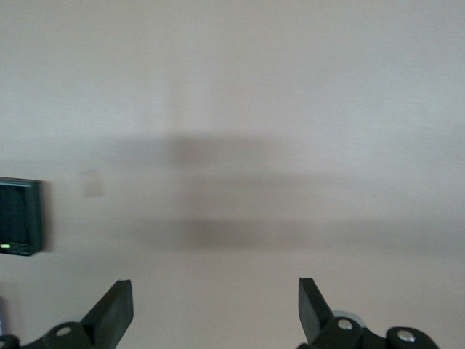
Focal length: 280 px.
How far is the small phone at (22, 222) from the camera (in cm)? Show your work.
Physical size ≈ 8.7 cm
Edge pixels: (22, 179), (22, 255)
Size in pixels = 255 − 179 = 76 px
Distance from the camera = focal length × physical size / size in pixels = 280 × 8.7 / 76 = 32.1 cm
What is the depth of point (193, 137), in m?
0.279
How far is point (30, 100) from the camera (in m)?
0.293
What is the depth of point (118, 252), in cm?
31.1
